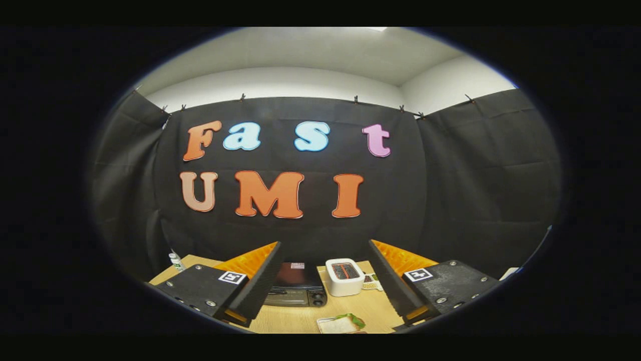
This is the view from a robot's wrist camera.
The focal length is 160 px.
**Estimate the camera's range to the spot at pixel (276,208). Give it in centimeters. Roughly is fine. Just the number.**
84

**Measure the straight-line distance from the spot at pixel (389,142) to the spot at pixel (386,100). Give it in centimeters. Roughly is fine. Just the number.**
170

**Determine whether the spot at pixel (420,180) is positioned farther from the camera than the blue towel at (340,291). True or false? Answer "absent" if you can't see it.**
absent

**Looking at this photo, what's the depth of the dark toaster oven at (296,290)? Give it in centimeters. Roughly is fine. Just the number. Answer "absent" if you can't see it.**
43

